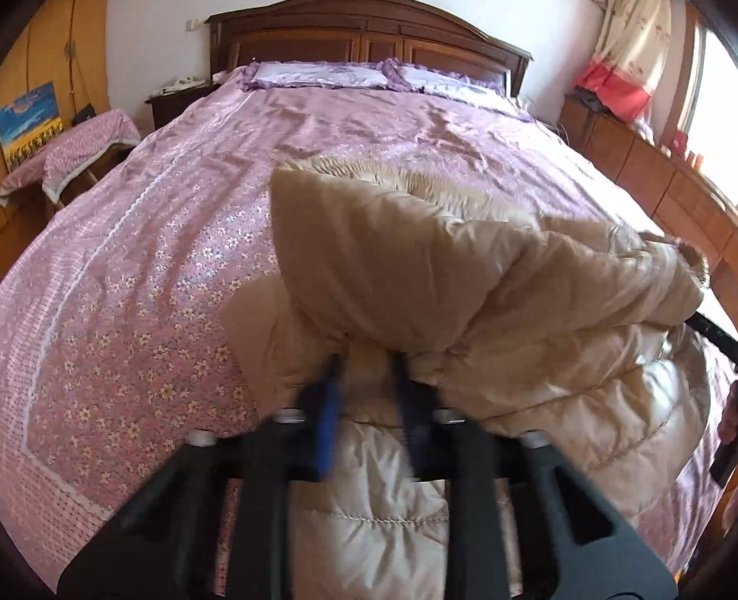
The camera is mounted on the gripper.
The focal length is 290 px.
Operator: The spot at (472, 456) further away than the spot at (136, 204)?
Robot: no
Operator: The spot at (552, 461) further away than the spot at (347, 60)?
Robot: no
Operator: The spot at (207, 212) further away than the spot at (210, 168)?
Robot: no
Operator: what depth is the spot at (306, 119) at
Roughly is fine.
Robot: Somewhere near 0.59 meters.
Operator: Taking depth into account, what's the distance between the spot at (472, 456) and the spot at (207, 212)? Roughly is fine.
Robot: Straight line: 0.35 meters.
